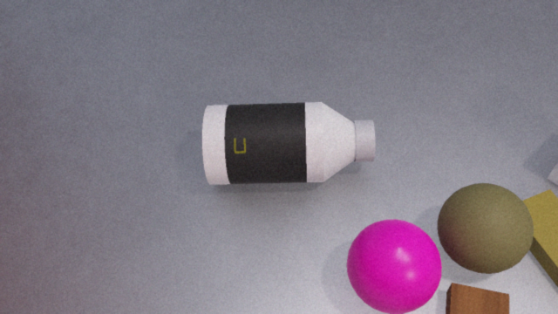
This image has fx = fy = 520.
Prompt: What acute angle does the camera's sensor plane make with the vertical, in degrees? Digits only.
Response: 54

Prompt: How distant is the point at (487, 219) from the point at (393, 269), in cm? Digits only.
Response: 6.5

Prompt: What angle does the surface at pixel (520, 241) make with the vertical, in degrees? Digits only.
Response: 38

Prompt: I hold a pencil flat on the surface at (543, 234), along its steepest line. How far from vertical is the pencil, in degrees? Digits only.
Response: 90

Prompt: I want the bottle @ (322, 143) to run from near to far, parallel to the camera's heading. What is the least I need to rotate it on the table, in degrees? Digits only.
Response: 85

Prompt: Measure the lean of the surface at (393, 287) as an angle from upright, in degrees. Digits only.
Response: 40

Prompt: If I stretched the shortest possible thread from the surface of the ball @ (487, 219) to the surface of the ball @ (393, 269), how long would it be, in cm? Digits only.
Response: 0.8

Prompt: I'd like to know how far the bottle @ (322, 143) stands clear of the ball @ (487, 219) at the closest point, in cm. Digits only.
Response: 5.6

